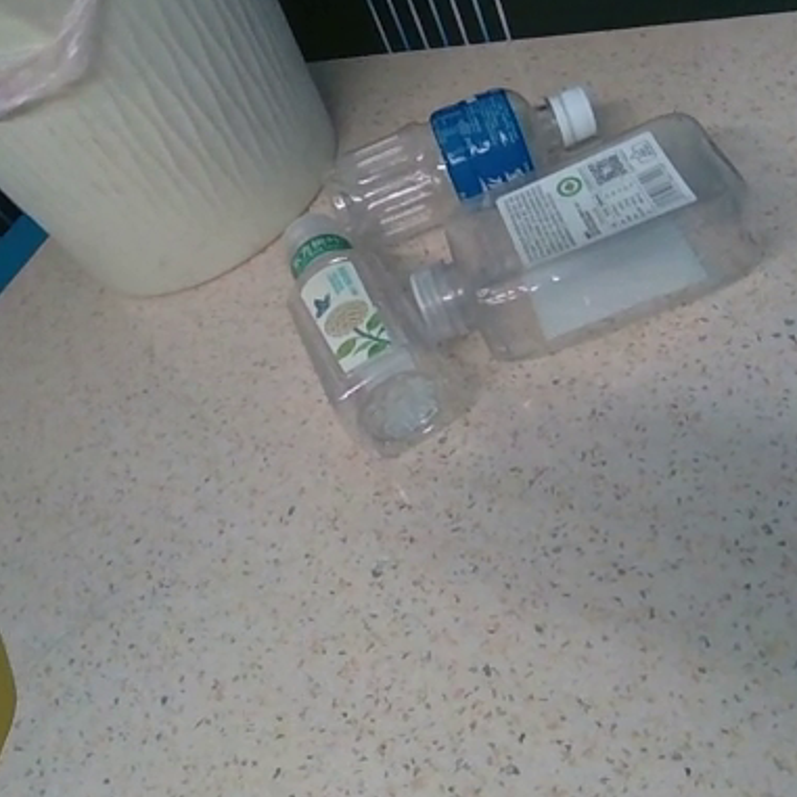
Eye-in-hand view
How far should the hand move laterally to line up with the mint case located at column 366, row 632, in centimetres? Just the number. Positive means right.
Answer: Not in the image.
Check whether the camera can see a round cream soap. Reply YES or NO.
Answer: NO.
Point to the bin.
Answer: column 178, row 120
